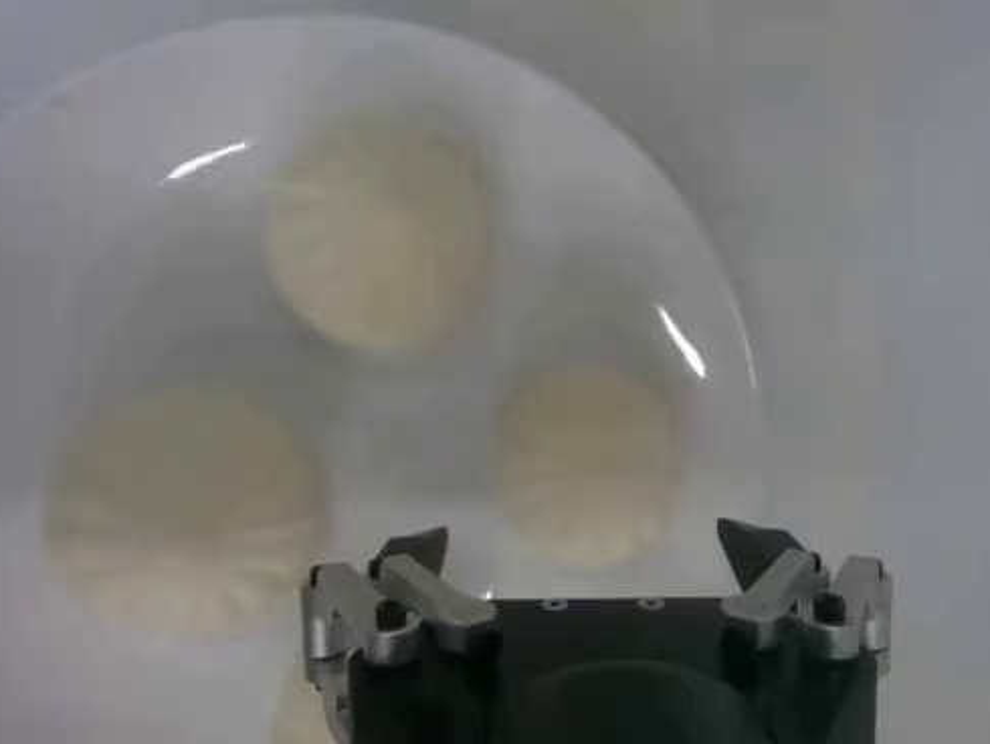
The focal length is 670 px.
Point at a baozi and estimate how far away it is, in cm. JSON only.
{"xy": [590, 463], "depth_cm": 28.4}
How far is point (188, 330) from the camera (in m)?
0.231
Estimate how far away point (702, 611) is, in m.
0.158
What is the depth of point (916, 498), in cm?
36.1
